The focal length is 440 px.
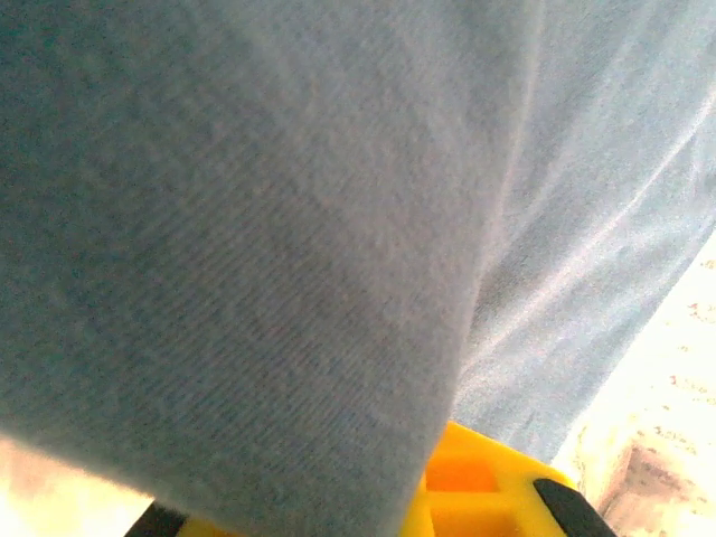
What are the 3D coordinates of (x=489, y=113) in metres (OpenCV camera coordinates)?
(0.024, -0.029, 0.082)

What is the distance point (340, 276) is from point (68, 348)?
0.112 feet

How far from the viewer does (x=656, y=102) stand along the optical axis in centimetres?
15.5

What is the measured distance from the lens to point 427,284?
75 mm

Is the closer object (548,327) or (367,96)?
(367,96)

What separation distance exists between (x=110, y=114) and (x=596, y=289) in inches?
8.76

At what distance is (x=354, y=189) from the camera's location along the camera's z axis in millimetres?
63

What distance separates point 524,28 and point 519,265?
0.081m

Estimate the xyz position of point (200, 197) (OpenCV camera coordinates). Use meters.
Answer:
(-0.018, -0.008, 0.049)

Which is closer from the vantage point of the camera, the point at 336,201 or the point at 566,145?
the point at 336,201

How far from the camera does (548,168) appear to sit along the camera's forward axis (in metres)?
0.125

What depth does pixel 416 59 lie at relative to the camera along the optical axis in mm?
65

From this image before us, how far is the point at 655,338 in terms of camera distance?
0.379 m

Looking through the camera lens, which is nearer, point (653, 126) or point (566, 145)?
point (566, 145)

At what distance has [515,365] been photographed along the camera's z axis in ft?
0.620

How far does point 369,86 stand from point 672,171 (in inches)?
8.58

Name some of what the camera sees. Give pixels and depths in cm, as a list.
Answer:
- blue cloth [280, 224]: 5.6 cm

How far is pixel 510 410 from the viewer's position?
0.674ft
